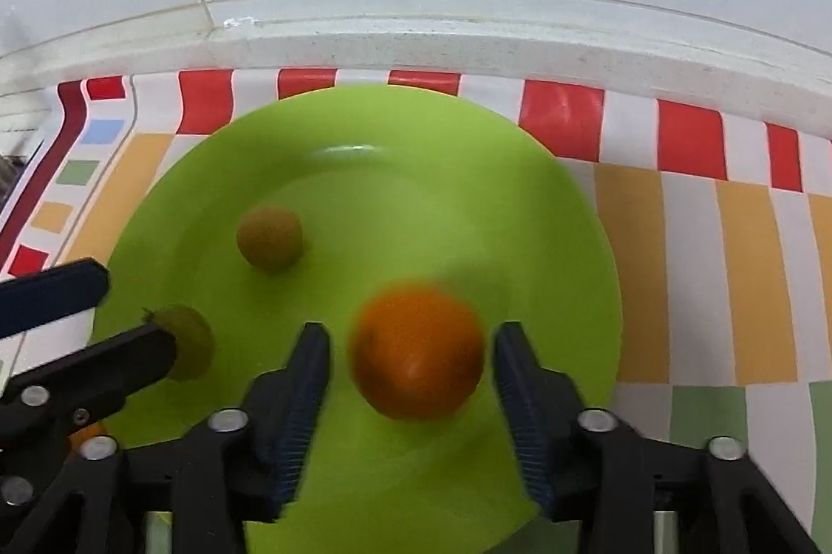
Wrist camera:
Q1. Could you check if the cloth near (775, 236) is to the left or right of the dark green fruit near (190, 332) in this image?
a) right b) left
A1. a) right

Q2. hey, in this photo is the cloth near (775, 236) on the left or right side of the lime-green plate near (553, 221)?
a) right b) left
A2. a) right

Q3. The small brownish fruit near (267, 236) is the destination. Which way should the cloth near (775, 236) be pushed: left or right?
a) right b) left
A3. b) left

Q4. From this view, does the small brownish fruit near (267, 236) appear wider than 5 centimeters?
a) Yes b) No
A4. b) No

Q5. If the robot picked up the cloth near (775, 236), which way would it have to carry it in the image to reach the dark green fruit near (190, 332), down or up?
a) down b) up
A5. a) down

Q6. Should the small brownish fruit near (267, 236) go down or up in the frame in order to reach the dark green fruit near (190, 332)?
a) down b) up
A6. a) down

